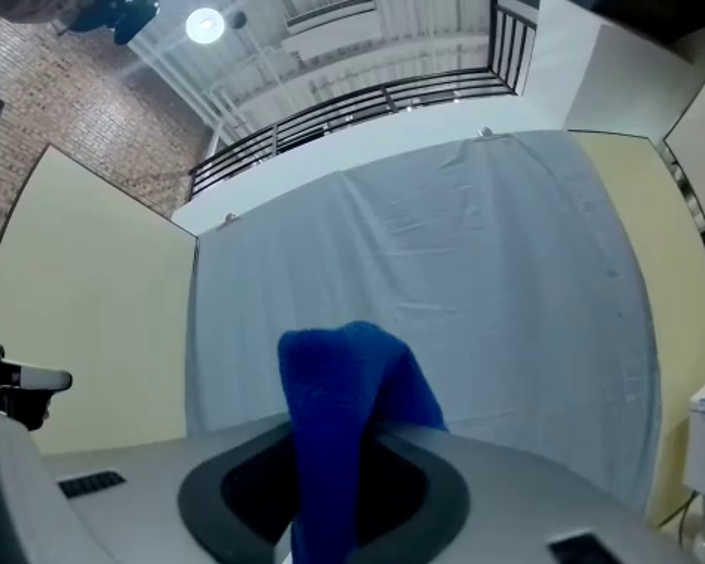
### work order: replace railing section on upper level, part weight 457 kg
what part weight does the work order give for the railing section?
457 kg

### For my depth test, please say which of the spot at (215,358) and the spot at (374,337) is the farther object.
the spot at (215,358)

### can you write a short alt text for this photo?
a gripper holds a bright blue cloth in front of a hanging grey-blue sheet.

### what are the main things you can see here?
cloth, gripper, hanging sheet, panels, railing, ceiling light

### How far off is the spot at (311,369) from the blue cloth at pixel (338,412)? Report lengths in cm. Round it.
2 centimeters

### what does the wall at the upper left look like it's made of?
it looks like it's made of brick.

